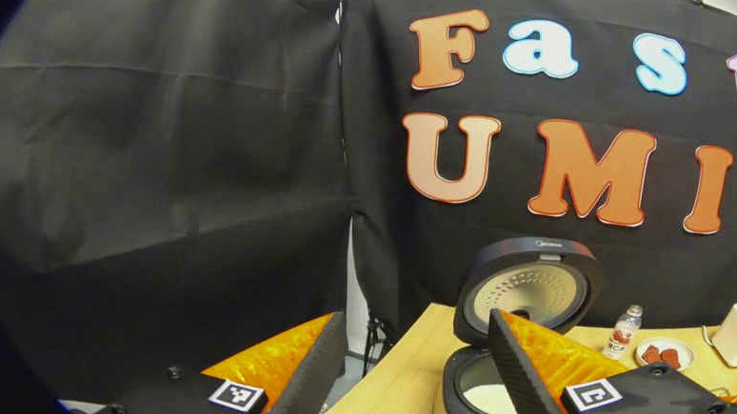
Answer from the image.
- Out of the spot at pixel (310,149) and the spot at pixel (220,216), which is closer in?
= spot at pixel (220,216)
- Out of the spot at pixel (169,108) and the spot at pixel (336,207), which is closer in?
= spot at pixel (169,108)
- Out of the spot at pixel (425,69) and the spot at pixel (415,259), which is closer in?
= spot at pixel (425,69)
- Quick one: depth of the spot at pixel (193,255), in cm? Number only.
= 57.6
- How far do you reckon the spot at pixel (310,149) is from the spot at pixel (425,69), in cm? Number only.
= 47.4
